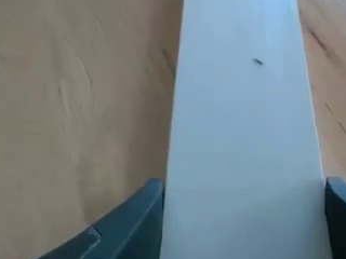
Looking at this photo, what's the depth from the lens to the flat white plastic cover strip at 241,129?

Maybe 0.114 metres.

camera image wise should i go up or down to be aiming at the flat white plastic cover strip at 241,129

Nudge it up.

